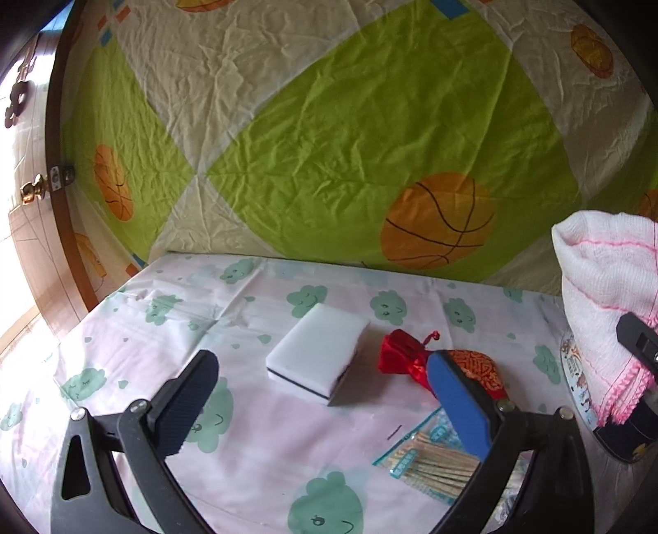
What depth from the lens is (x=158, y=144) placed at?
27.3 centimetres

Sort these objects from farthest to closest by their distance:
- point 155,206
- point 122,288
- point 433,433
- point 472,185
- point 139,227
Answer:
point 139,227, point 155,206, point 122,288, point 472,185, point 433,433

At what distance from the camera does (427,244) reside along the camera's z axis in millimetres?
303

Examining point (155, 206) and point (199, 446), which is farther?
point (155, 206)

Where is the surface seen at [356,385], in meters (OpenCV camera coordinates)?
(0.029, 0.086, 0.193)

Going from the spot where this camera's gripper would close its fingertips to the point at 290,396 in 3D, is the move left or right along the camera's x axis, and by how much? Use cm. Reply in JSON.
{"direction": "left", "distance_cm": 2.4}

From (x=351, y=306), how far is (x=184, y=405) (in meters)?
0.235

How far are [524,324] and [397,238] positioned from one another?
21.4 centimetres

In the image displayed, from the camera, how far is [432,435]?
13.0 cm

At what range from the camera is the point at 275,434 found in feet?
0.501

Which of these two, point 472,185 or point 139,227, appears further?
point 139,227

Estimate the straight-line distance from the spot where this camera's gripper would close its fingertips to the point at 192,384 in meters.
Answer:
0.070

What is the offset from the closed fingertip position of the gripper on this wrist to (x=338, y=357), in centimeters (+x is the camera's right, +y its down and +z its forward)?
(1.3, 2.5, 5.8)

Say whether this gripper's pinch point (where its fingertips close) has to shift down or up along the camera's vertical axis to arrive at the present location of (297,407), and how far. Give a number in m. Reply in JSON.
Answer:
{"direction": "down", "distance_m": 0.062}

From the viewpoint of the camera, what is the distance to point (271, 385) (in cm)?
19.1

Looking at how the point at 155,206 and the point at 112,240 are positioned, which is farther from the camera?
the point at 112,240

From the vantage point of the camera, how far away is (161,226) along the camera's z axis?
0.367 m

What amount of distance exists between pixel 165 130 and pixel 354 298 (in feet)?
1.175

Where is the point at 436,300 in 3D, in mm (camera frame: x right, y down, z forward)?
(148, 26, 301)

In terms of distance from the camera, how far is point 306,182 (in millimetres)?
279

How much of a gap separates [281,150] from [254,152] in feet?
0.116

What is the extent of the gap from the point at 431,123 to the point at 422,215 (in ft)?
0.361

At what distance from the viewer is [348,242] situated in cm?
32.2

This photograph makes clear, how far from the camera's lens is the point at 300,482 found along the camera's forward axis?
123mm

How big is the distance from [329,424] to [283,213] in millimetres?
244

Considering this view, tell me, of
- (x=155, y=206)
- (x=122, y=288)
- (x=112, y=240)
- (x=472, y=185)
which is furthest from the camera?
(x=112, y=240)

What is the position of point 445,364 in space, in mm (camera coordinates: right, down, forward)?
(52, 35, 93)
